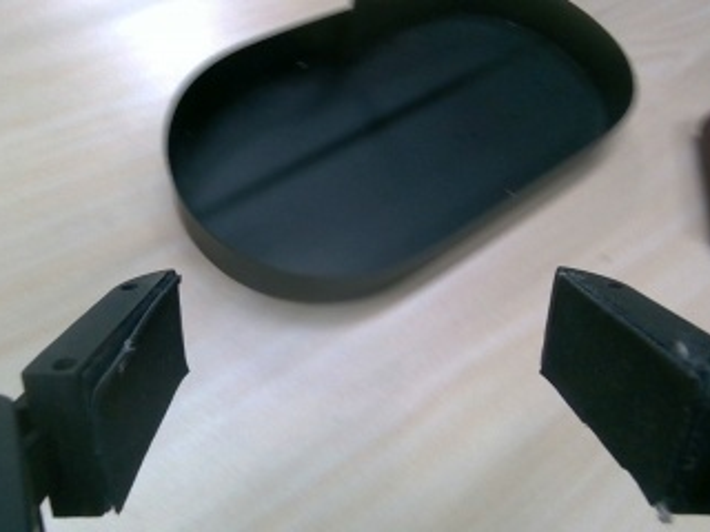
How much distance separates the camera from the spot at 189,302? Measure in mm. approx. 215 mm
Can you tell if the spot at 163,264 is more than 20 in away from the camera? no
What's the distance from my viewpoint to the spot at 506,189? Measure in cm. approx. 28.2 cm
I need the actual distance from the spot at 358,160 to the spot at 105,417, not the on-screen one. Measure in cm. approx. 22.6 cm
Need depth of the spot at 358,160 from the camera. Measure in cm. approx. 27.2 cm
